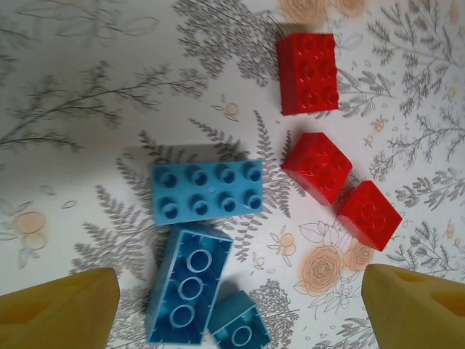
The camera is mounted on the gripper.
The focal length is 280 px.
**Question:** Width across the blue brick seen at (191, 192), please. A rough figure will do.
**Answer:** About 30 mm.

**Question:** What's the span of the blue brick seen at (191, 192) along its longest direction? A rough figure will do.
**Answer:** About 62 mm.

